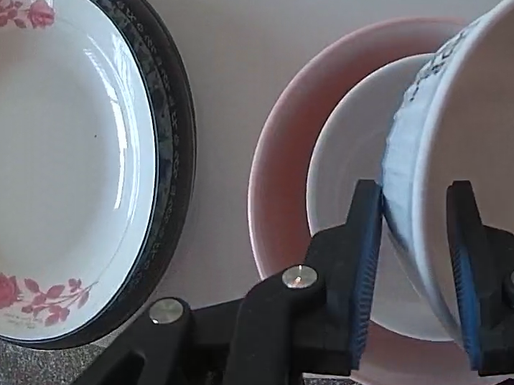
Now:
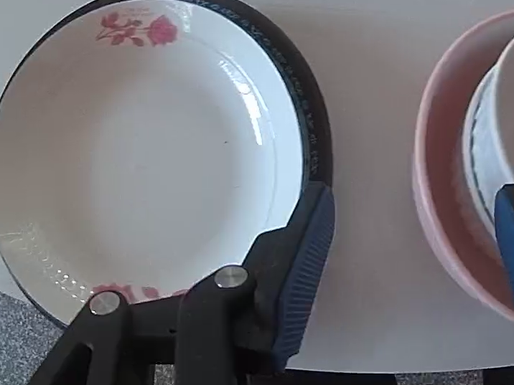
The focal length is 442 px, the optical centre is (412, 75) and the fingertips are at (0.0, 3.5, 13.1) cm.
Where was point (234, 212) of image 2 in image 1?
[100, 210]
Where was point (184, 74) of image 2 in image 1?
[59, 60]
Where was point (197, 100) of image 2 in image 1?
[69, 89]
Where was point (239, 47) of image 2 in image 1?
[104, 36]
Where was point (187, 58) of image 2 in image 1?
[61, 43]
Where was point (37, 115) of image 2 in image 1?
out of view
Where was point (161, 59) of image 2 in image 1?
[40, 43]
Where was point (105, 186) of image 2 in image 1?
out of view
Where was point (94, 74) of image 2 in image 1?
out of view
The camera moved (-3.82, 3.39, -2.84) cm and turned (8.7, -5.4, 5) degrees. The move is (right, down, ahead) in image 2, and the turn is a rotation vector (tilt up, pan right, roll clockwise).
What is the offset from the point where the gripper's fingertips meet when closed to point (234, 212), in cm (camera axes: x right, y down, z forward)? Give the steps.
Same point in image 1: (100, 210)
Lens distortion: too large to triangulate
Depth ≈ 19.0 cm
Right of the camera ≈ -8.4 cm
Down from the camera ≈ 6.5 cm
From the fingertips = (right, down, depth) − fingertips = (-8.4, 6.5, 19.0) − (0.0, 3.5, 13.1) = (-8.4, 3.0, 5.9) cm
Between the fingers? no
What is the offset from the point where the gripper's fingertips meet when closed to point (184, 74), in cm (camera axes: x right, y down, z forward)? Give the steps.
Same point in image 1: (59, 60)
Lens distortion: large, but it has little effect on this depth
Corrected for the turn = (59, 60) rotated by (-8.7, 5.4, -5) degrees = (122, 154)
Parallax in y = 154 − 74 = 80 px
Pixels from centre = 154 − 75 = 79 px
Depth = (focal length × move down − pixels from centre × move ahead) / parallax = (442 × 3.39 − 79 × (-2.84)) / 80 = (1498.38 − (-224.36)) / 80 = 1722.74 / 80 = 21.5 cm
Right of the camera ≈ -12.2 cm
Down from the camera ≈ 0.0 cm
From the fingertips = (right, down, depth) − fingertips = (-12.2, 0.0, 21.5) − (0.0, 3.5, 13.1) = (-12.2, -3.5, 8.4) cm
Between the fingers? no
